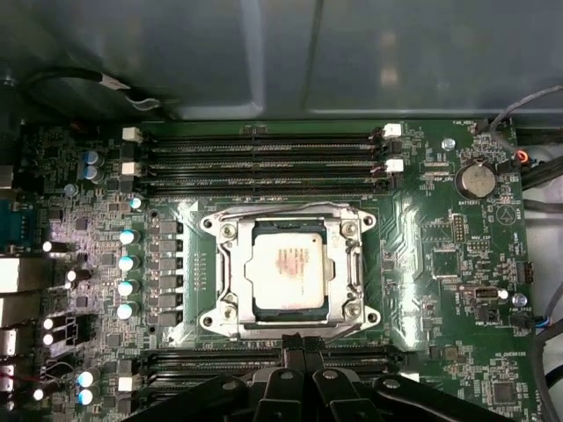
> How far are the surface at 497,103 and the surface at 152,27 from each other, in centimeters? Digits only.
18.7
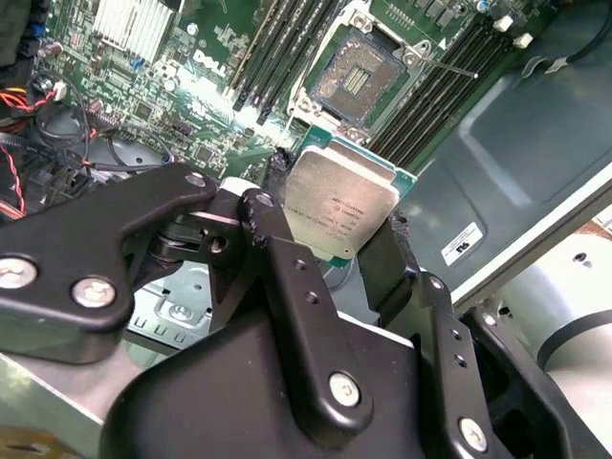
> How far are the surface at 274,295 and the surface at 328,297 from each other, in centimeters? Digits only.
1.2
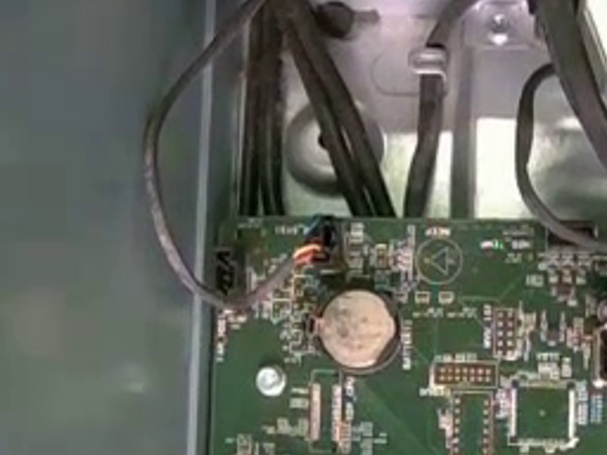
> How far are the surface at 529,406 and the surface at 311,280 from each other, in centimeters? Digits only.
6.7
